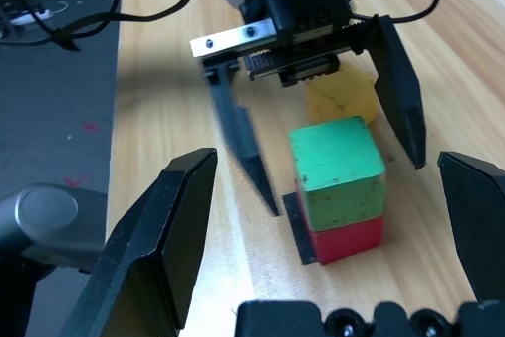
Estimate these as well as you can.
would the green block at pixel [336, 165] be more than 2.4 cm across
Yes or no?
Answer: yes
distance camera the green block at pixel [336, 165]
Tell me briefly.
Answer: Estimated at 19.3 cm.
For the log: distance between the red block at pixel [347, 237] and the green block at pixel [336, 165]? Tell me briefly.
Answer: approx 5.0 cm
